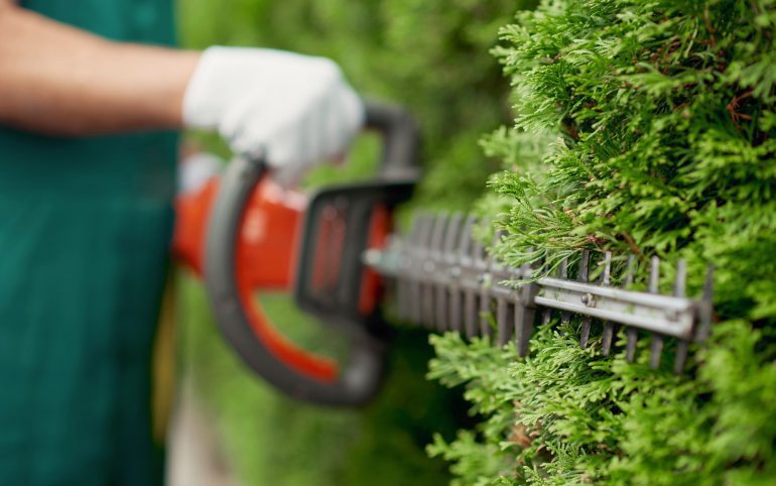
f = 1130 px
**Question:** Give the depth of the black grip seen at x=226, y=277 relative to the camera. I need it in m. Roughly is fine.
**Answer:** 0.92

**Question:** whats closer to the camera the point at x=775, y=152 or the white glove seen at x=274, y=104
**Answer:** point at x=775, y=152

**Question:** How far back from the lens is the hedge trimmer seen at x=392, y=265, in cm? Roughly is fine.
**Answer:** 90

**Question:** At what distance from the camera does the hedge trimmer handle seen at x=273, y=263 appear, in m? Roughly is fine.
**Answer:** 1.01

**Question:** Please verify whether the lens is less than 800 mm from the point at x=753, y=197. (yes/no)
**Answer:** Yes.

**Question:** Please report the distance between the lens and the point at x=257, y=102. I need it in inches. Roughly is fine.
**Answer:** 35

